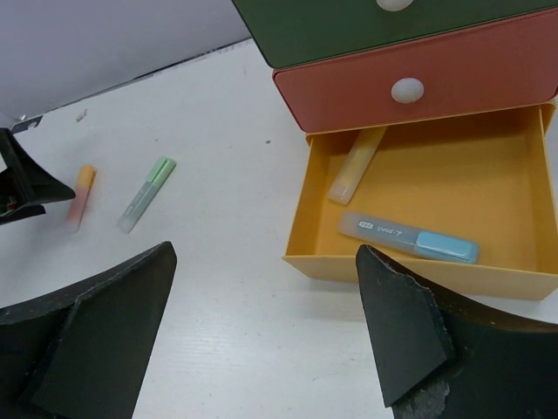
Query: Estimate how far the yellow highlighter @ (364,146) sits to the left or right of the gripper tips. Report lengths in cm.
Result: Maybe 9.2 cm to the right.
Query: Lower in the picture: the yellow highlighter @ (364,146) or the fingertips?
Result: The fingertips are lower in the picture.
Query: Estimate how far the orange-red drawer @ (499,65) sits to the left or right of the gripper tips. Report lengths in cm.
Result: Maybe 14.4 cm to the right.
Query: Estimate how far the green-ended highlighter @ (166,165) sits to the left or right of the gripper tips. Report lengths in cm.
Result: Maybe 15.3 cm to the left.
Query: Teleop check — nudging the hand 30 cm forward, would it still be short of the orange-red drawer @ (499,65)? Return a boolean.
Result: false
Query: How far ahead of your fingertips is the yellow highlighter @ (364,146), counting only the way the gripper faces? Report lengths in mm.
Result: It's 191 mm.
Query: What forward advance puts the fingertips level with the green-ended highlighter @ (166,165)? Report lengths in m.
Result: About 0.271 m.
